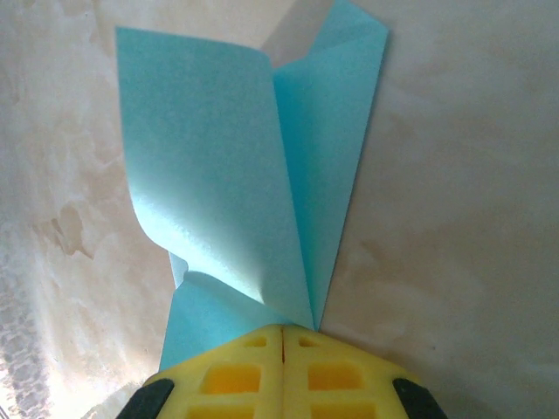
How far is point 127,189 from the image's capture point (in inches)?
5.11

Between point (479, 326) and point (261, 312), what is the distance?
5.2cm

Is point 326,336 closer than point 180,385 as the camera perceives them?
No

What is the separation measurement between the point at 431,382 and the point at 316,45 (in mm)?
73

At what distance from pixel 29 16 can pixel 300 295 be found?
6.68 inches

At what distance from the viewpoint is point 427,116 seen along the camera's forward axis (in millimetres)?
60

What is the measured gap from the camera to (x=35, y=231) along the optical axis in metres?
0.210

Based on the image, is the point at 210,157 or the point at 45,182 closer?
the point at 210,157

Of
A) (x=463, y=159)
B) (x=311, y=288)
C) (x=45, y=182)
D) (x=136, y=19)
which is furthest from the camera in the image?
(x=45, y=182)

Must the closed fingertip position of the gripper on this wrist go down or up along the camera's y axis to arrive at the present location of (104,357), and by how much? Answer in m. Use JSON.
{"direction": "down", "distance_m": 0.043}

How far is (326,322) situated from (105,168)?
106 millimetres

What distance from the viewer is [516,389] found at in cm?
6.1

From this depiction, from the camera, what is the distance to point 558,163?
1.99 inches

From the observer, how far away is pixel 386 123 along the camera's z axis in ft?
0.213

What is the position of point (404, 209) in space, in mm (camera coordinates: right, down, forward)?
(24, -1, 66)

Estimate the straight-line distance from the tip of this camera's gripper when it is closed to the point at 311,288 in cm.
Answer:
2.3

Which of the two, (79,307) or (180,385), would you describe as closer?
(180,385)

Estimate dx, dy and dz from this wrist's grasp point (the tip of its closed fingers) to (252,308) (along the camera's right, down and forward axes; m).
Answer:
(-0.008, -0.009, 0.002)

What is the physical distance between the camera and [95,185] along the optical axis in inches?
5.72

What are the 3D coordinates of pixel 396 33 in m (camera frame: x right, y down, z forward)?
(0.021, -0.032, 0.060)

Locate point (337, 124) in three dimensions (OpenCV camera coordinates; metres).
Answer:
(0.011, -0.017, 0.067)

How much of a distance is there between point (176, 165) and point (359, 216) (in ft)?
0.129

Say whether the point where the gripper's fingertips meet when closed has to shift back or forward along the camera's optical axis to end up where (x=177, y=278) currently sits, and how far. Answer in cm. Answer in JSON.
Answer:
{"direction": "forward", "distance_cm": 2.5}

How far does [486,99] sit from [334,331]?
0.193 ft

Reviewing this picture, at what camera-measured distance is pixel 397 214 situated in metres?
0.067

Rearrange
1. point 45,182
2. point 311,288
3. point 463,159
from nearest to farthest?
point 463,159, point 311,288, point 45,182

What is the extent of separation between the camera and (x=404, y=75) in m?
0.061
